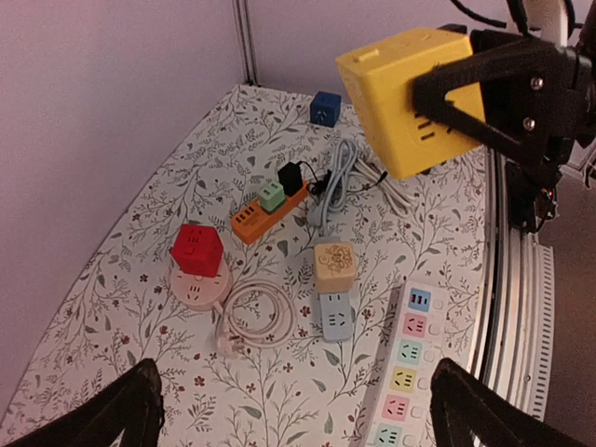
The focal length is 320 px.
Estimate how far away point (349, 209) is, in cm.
58.9
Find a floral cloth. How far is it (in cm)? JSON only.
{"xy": [301, 393], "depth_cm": 40.9}
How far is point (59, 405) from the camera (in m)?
0.38
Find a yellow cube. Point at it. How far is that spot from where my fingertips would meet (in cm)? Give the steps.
Where the fingertips would meet: pixel (296, 383), depth ≈ 9.3 cm
Yellow cube: pixel (336, 265), depth ≈ 42.9 cm
Ahead = object depth − fingertip depth = 42.9 − 9.3 = 33.6 cm
Right of the fingertips ≈ 5.6 cm
Down from the fingertips ≈ 1.2 cm
Straight-line distance = √(ahead² + right² + down²) = √(33.6² + 5.6² + 1.2²) = 34.1 cm
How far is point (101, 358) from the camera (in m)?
0.43
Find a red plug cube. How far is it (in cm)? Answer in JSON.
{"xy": [197, 251], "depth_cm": 44.7}
